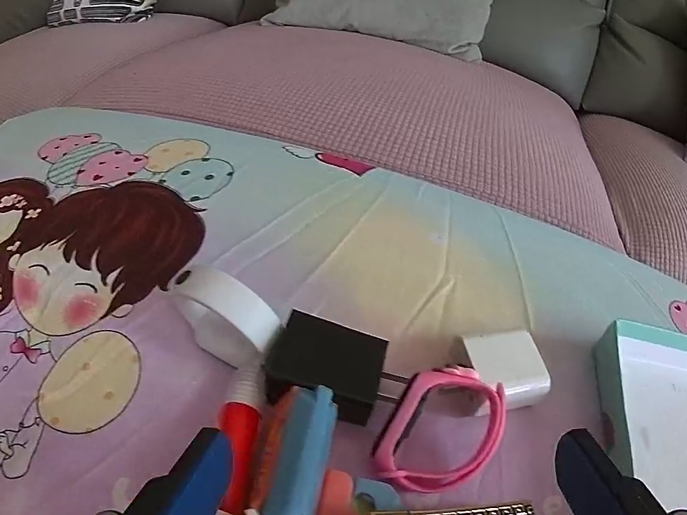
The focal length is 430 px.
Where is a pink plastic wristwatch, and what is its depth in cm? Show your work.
Location: (446, 378)
Edges: (412, 491), (475, 371)
Span in the image = sqrt((475 - 412)^2 + (491 - 371)^2) = 136 px
Actual span: about 6.1 cm
Distance = focal length * actual span / span in the image = 430 * 6.1 / 136 = 19.3 cm
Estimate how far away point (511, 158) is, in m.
0.43
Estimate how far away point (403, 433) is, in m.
0.18
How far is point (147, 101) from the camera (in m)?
0.41
